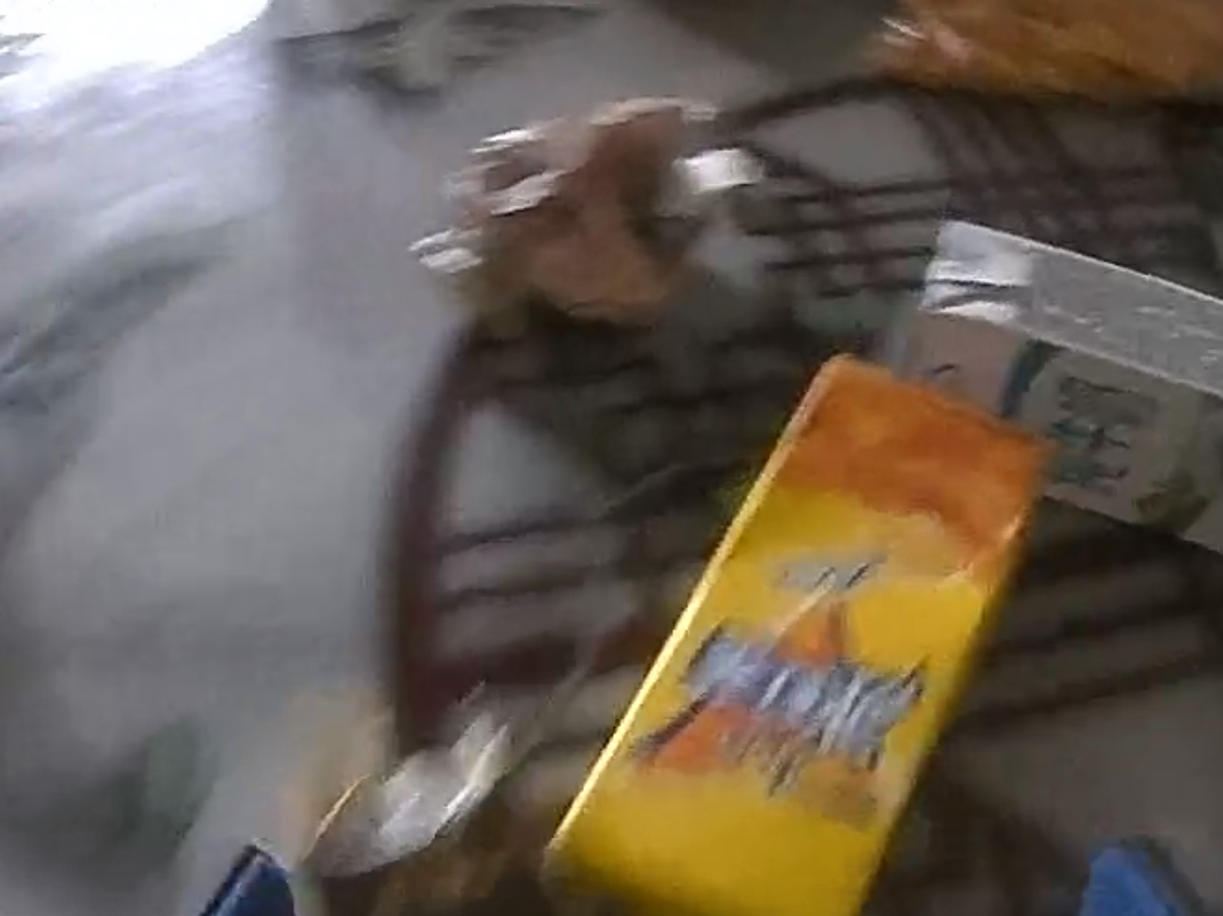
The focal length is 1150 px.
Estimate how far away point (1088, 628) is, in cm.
27.1
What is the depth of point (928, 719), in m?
0.211
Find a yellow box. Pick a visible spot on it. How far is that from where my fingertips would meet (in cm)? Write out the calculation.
Where the fingertips would meet: at (696, 846), depth: about 13.1 cm
Yellow box: at (749, 786), depth: about 20.2 cm
Forward = object depth - fingertip depth = 20.2 - 13.1 = 7.1 cm
Right of the fingertips: about 1.0 cm
Down from the fingertips: about 0.8 cm
Distance = sqrt(forward^2 + right^2 + down^2) = sqrt(7.1^2 + 1.0^2 + 0.8^2) = 7.2 cm
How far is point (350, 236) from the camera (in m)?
0.342
